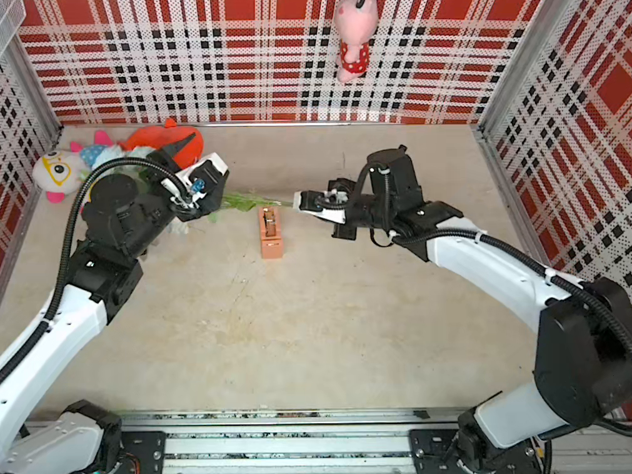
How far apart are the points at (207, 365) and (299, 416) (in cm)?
18.8
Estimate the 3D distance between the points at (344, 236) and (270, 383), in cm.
30.4
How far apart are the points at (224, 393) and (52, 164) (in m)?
0.63
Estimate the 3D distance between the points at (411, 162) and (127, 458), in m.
0.65
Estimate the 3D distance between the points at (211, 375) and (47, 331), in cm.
43.0
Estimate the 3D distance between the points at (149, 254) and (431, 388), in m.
0.57
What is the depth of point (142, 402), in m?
0.81
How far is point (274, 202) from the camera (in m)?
0.81
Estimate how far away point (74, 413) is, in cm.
65.2
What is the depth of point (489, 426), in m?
0.63
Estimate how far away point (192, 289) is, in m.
0.95
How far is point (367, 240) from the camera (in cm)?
78.7
